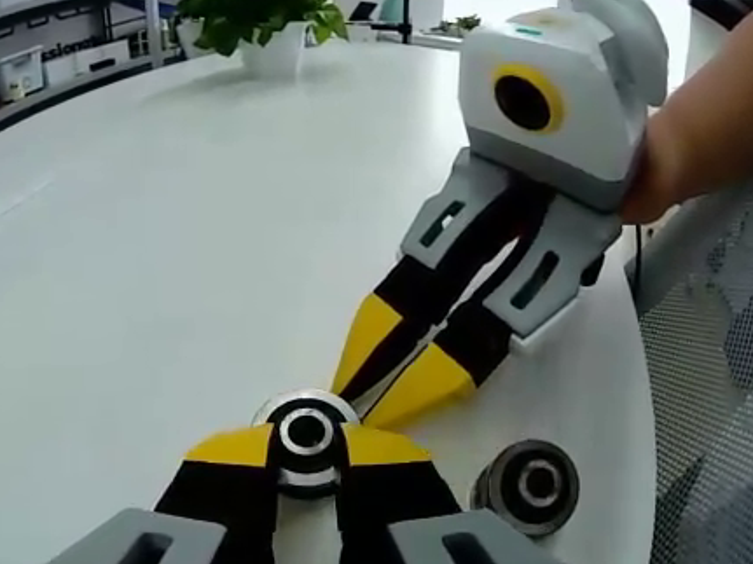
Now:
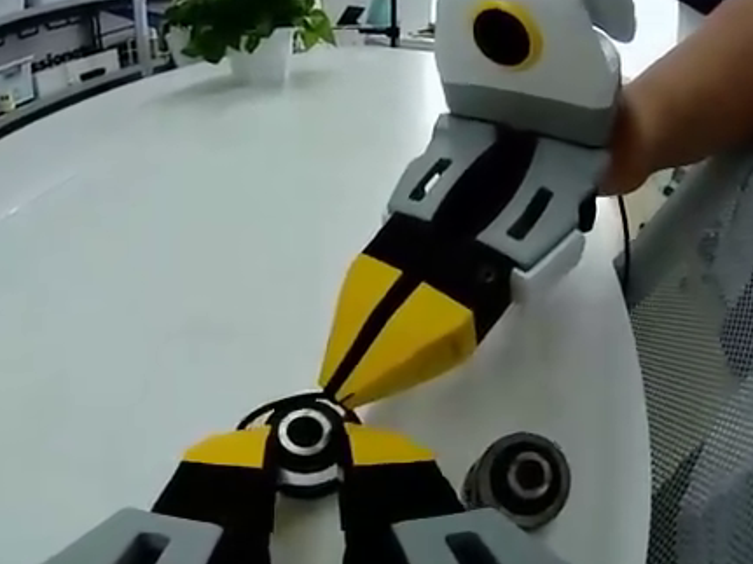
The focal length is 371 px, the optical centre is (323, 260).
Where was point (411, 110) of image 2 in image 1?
[423, 112]
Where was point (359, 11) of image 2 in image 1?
[371, 7]
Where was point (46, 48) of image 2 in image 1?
[56, 37]
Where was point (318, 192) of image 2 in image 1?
[330, 189]
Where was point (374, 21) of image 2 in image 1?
[387, 18]
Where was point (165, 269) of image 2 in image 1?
[173, 263]
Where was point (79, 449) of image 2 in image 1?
[82, 445]
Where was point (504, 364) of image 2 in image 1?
[514, 368]
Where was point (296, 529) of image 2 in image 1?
[297, 530]
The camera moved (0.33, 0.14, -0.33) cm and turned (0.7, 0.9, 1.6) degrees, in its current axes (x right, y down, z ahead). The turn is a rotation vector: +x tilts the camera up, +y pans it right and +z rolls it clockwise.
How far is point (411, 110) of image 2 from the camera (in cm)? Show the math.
In image 1: (423, 112)
Lens distortion: too large to triangulate
Estimated depth ~ 54.3 cm
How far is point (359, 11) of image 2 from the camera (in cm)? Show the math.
In image 1: (371, 7)
Lens distortion: too large to triangulate
Estimated depth ~ 176.2 cm
